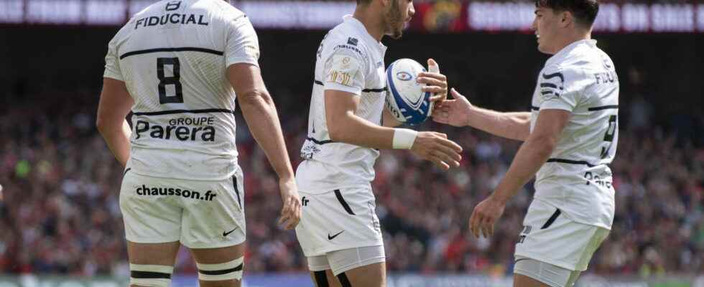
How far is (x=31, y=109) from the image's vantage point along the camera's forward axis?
4428 cm

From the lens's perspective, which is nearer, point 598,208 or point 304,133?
point 598,208

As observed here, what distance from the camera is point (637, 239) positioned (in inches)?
1588

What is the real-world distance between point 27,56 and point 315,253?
119 feet

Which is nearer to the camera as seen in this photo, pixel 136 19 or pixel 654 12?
pixel 136 19

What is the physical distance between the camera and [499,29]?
132 feet

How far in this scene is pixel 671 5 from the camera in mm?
41125

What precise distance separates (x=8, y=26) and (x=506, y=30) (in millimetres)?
9908

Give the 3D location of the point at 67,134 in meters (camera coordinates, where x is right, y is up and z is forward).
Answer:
(-6.11, 0.19, 42.72)

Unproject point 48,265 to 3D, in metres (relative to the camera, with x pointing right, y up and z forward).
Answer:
(-5.28, -2.12, 34.62)

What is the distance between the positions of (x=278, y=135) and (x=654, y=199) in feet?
111

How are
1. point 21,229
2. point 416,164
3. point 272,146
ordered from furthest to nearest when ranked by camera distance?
point 416,164
point 21,229
point 272,146

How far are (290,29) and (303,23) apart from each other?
293 millimetres

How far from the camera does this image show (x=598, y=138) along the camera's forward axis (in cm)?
1042

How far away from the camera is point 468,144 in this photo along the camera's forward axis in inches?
1770

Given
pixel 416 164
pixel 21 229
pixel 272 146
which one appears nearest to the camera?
pixel 272 146

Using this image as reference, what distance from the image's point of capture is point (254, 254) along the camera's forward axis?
3647 centimetres

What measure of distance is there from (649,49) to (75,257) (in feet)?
63.9

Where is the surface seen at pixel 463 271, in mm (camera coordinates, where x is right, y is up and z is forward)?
(2082, -2391, 37125)

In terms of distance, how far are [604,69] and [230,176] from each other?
2.13m

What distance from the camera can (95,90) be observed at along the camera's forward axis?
46500 mm

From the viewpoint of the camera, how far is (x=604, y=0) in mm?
40625

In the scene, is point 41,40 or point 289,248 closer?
point 289,248
